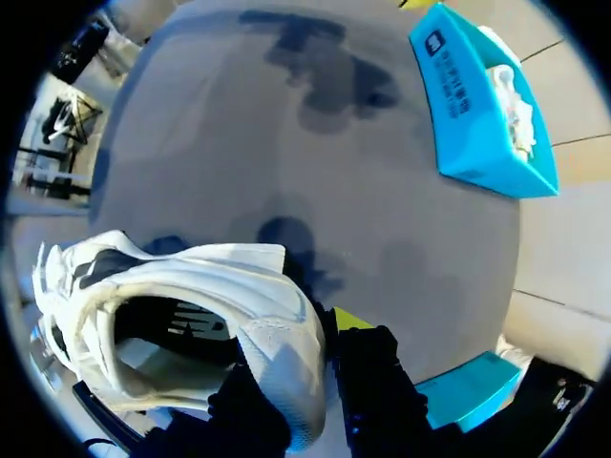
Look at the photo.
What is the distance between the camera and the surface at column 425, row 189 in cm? 26.7 cm
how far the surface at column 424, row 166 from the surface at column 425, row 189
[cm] 3.6 cm
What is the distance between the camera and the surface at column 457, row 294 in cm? 29.0 cm
